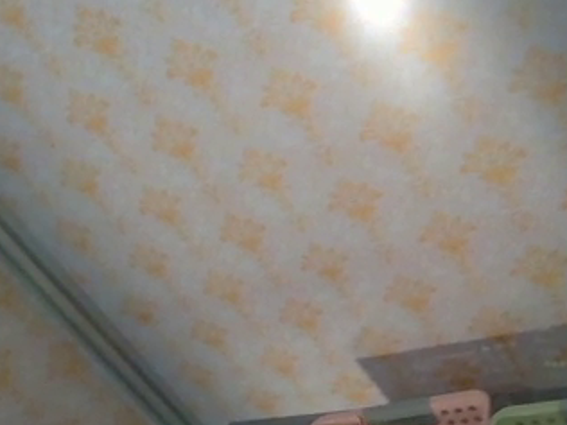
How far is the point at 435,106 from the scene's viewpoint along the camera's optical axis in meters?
0.58

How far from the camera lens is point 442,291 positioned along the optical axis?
70.4 centimetres

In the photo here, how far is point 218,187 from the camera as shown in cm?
73.0

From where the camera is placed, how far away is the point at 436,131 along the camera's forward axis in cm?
59.5

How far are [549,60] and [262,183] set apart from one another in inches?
11.97

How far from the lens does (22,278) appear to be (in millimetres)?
886

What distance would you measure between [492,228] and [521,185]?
0.06 m

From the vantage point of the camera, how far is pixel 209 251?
0.80 metres

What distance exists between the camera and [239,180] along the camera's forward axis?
71.2cm

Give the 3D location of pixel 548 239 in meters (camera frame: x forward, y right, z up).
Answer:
(0.620, 0.243, -0.025)

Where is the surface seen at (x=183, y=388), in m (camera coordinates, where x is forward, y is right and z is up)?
(0.984, -0.133, -0.240)

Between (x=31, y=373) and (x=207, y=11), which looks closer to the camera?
(x=207, y=11)

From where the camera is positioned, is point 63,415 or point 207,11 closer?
point 207,11

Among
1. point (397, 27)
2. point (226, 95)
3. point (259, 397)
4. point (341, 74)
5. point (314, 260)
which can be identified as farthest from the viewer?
point (259, 397)

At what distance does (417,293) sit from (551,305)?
0.14m

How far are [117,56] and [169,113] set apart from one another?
0.07m

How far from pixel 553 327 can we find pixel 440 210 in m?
0.17

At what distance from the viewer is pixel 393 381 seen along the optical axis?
0.81 meters

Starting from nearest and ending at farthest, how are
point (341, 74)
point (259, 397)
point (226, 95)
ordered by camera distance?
point (341, 74) → point (226, 95) → point (259, 397)

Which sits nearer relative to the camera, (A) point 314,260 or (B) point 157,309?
(A) point 314,260

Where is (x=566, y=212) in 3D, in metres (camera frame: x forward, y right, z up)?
(0.596, 0.250, 0.000)

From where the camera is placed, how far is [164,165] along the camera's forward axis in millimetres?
737

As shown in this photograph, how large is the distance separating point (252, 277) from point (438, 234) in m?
0.23
